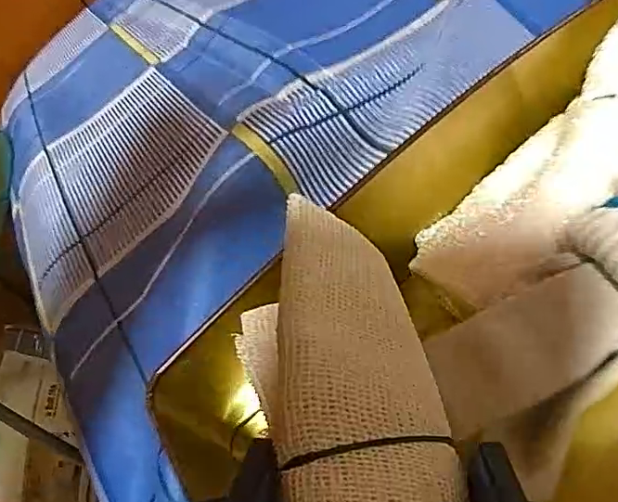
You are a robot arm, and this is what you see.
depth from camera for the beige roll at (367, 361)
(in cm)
11.5
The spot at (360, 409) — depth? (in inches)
4.2
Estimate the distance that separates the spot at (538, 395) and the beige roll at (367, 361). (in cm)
5.1
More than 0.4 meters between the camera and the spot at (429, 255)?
No.
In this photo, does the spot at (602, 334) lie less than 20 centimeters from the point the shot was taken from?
Yes.
